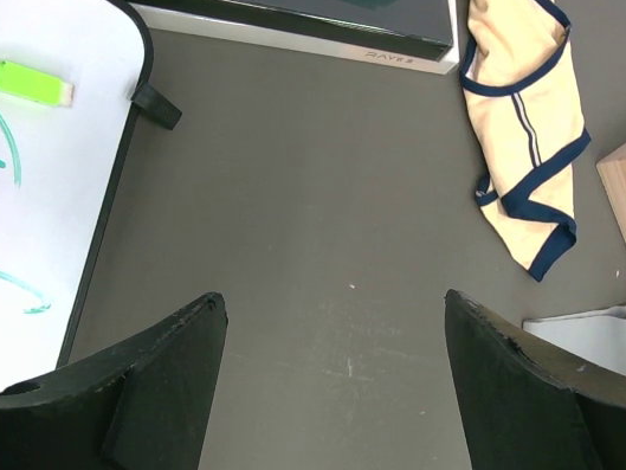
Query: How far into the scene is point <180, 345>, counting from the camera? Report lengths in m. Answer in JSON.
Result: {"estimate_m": 0.107}
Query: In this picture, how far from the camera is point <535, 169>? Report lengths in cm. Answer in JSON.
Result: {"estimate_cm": 36.7}
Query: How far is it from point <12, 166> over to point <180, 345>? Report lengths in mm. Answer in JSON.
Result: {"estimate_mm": 172}
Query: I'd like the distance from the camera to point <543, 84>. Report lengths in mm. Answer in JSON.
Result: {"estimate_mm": 373}
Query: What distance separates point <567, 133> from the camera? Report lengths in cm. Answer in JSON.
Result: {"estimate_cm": 38.3}
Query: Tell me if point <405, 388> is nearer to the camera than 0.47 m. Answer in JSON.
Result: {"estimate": true}
